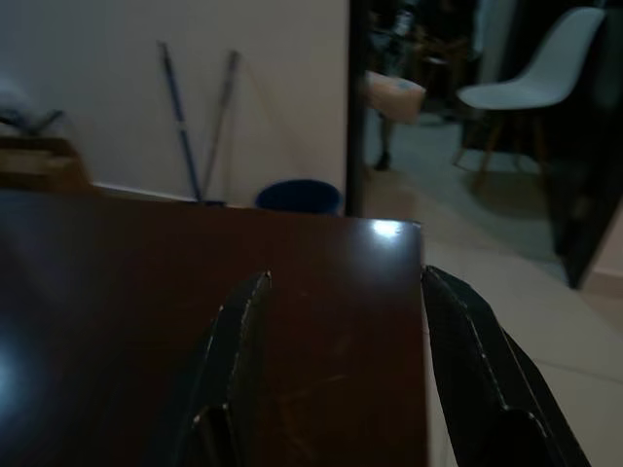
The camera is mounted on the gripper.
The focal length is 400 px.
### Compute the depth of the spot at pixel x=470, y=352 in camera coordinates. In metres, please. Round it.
0.08 m

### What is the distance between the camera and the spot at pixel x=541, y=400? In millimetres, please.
67 mm

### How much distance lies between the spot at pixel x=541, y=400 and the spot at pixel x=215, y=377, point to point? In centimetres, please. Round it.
6 cm

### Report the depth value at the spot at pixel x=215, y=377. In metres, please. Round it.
0.07 m

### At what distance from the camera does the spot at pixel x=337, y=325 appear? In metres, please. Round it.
0.32 m

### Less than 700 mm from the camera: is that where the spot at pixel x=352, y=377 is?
yes

